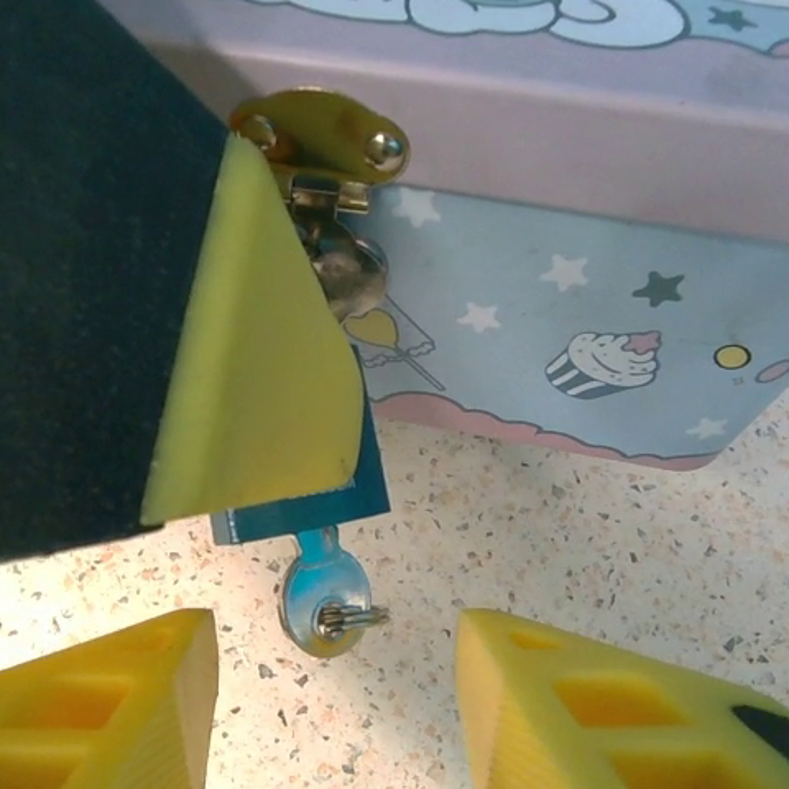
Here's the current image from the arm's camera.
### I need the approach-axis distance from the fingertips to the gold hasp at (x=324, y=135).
0.018 metres

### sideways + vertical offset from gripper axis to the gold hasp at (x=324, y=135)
0.002 metres left and 0.066 metres up

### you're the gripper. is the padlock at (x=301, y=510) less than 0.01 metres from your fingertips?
nope

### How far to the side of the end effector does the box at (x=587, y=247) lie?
0.034 metres right

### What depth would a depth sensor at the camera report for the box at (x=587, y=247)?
0.087 metres

